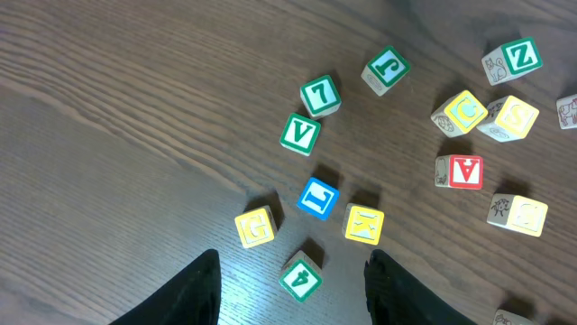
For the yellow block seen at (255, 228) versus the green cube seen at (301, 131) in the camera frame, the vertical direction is down.
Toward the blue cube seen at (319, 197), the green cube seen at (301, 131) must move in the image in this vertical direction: down.
